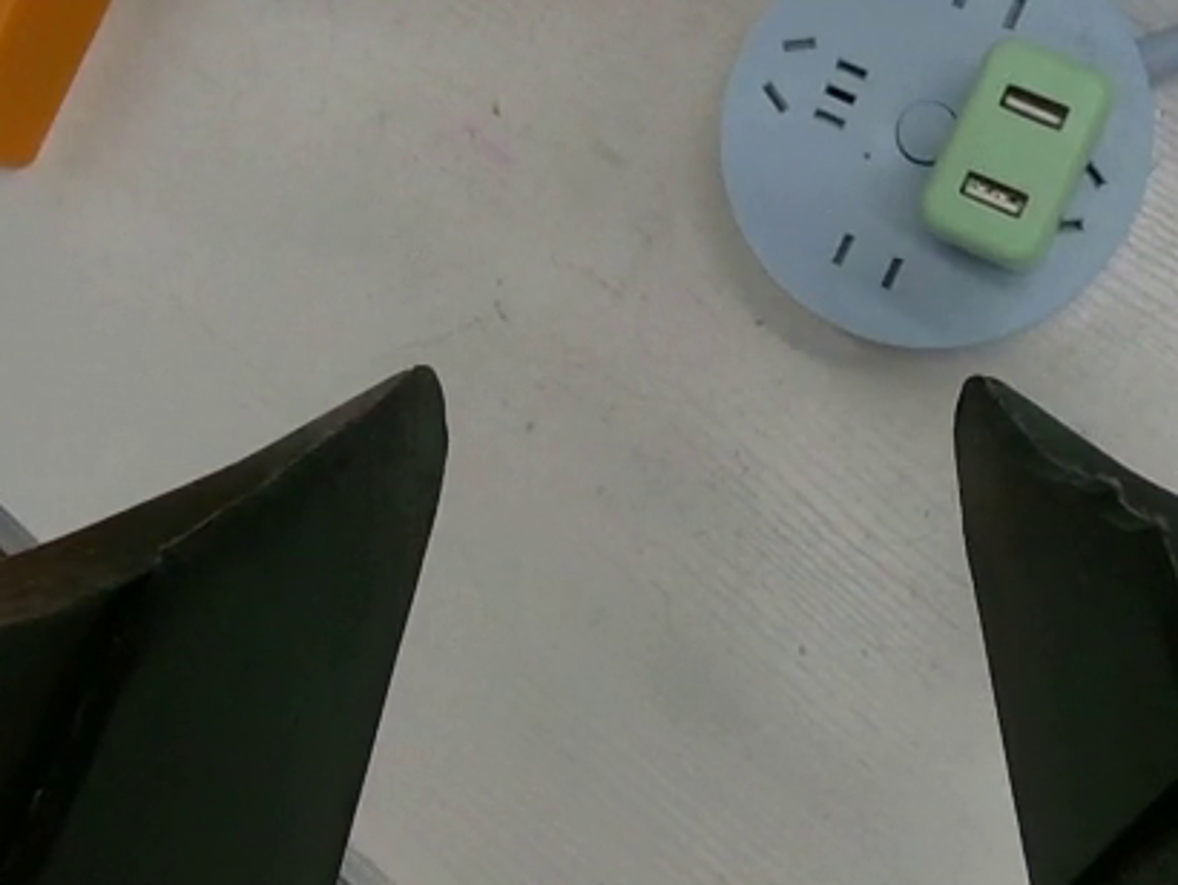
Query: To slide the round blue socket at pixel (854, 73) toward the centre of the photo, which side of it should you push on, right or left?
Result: Right.
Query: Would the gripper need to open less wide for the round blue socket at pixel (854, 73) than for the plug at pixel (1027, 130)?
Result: No.
